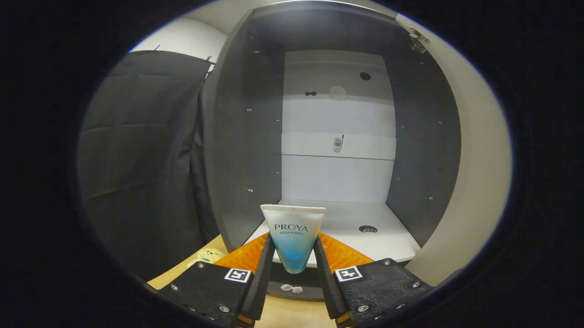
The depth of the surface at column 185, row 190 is 66.9 centimeters.
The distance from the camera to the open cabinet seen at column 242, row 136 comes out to 23.8 centimeters.
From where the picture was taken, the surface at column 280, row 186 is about 41.6 centimeters away.
